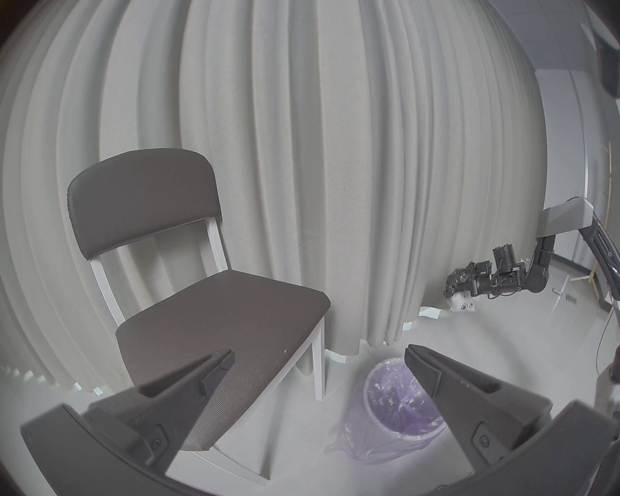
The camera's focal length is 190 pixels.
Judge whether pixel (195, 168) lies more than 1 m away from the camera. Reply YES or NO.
NO

